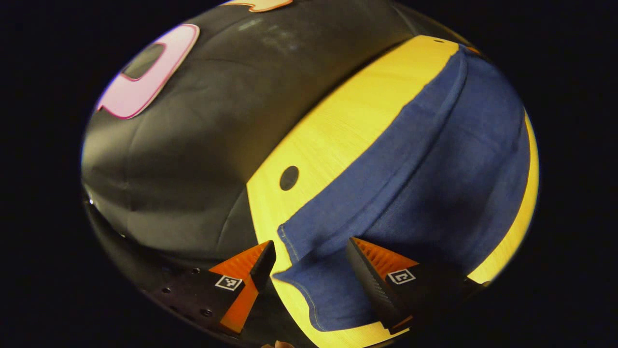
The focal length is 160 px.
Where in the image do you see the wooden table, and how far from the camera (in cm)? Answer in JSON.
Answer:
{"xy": [338, 125], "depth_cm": 28.2}

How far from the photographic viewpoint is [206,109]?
23.1cm

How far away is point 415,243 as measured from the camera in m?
0.107

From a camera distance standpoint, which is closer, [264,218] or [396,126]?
[396,126]

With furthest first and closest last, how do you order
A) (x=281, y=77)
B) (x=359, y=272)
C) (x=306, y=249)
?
(x=281, y=77)
(x=306, y=249)
(x=359, y=272)

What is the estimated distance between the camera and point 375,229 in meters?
0.145

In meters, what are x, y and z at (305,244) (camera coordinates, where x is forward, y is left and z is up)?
(0.196, 0.004, -0.106)

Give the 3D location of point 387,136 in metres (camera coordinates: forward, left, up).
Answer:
(0.184, -0.108, 0.062)

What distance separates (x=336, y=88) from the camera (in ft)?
1.170

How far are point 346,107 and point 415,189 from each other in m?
0.246

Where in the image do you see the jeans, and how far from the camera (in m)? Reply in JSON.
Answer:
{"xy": [410, 169], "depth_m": 0.145}

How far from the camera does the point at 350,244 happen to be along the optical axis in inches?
5.00

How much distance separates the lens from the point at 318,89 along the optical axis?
339 mm

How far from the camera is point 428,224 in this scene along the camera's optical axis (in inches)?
4.26

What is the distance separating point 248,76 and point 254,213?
1.122ft

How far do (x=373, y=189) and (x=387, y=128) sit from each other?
0.342 feet

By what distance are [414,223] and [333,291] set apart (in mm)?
124

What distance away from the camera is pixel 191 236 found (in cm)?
41.4

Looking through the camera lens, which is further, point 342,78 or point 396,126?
point 342,78
